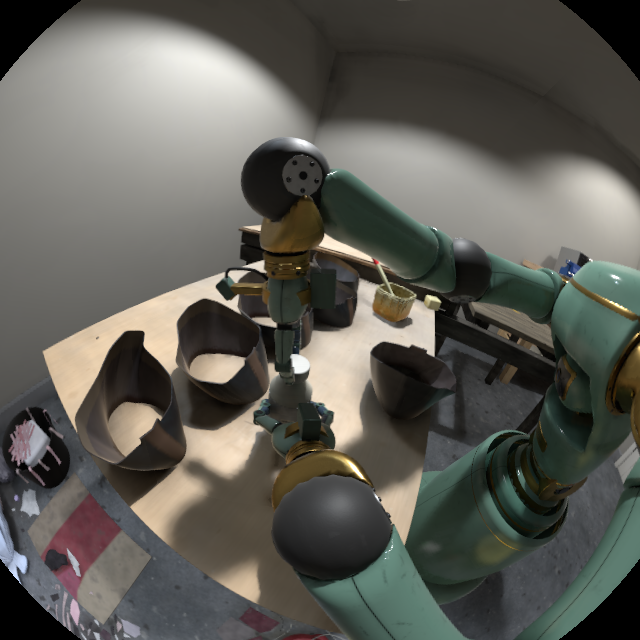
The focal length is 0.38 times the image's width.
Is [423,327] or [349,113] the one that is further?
[349,113]

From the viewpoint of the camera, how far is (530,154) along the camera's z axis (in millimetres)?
1088

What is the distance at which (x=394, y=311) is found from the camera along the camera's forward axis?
1.921ft

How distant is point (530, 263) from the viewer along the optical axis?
1.340 meters

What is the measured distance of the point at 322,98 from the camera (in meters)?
1.588

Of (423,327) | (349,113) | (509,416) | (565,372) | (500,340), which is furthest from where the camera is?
(349,113)

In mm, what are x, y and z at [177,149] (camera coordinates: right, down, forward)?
(-713, -853, 841)

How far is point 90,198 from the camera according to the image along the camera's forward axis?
1.875ft

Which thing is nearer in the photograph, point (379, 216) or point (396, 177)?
point (379, 216)

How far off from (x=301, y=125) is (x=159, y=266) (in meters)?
1.612

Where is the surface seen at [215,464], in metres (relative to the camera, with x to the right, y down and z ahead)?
(-0.116, 0.160, 0.216)

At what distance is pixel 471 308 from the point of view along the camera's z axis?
80.0 cm

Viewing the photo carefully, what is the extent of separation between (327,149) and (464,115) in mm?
1291

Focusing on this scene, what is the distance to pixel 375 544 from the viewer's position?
0.077 metres

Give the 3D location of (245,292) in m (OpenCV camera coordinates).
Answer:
(-0.065, -0.024, 0.201)

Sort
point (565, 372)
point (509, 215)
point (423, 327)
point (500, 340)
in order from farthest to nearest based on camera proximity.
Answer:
1. point (509, 215)
2. point (500, 340)
3. point (423, 327)
4. point (565, 372)

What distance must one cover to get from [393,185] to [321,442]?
2.099 m

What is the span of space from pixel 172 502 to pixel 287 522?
17.5 centimetres

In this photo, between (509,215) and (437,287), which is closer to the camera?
(437,287)

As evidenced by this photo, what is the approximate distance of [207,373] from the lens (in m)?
0.335

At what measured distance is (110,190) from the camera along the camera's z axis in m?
0.643

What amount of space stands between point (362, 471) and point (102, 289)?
4.118 feet

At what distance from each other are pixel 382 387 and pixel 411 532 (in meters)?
0.433
